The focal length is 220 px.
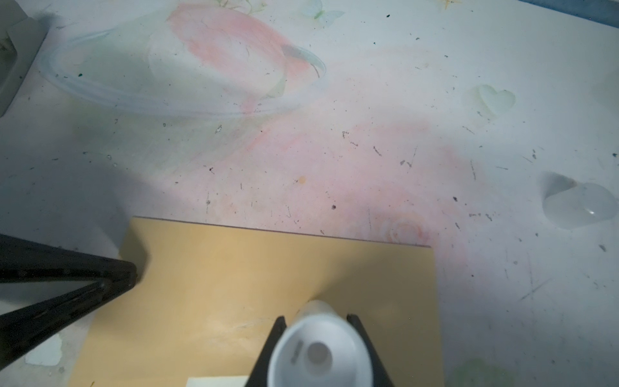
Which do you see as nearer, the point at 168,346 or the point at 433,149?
the point at 168,346

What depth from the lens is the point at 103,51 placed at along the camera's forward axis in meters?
0.21

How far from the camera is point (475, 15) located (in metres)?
0.24

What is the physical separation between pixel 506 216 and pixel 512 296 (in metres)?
0.06

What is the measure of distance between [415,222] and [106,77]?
0.30 meters

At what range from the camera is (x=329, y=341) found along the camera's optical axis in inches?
2.95

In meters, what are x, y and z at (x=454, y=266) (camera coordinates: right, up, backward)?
(0.099, -0.042, -0.155)

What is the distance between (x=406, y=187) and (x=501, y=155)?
0.293 feet

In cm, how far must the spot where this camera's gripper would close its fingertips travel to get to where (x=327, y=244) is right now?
6.7

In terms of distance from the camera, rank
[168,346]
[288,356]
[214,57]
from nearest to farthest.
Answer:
[288,356], [168,346], [214,57]

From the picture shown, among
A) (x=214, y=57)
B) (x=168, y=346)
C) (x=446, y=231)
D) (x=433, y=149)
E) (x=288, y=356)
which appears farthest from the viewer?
(x=214, y=57)

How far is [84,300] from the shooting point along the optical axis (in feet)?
0.40

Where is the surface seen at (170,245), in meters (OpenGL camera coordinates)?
(-0.103, -0.028, -0.155)

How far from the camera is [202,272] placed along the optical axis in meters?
0.15

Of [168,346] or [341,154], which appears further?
[341,154]

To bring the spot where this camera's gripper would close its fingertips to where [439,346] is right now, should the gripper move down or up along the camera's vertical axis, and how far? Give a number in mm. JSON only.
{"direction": "down", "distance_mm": 35}

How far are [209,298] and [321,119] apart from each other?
0.514ft

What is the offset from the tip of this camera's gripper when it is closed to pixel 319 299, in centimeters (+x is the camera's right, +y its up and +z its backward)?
(0.4, -0.9, -5.1)

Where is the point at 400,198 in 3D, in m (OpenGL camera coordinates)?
(0.067, 0.003, -0.170)

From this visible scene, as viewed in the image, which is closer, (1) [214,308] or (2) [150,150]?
(1) [214,308]

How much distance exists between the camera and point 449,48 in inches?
8.90

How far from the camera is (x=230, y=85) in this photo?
0.20m

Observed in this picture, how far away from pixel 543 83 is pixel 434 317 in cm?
24.0

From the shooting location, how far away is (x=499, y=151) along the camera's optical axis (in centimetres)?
18.6

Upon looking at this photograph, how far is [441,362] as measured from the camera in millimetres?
135

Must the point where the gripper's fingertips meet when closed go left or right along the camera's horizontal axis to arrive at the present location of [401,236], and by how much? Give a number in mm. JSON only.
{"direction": "right", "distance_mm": 65}

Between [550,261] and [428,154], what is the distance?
110 mm
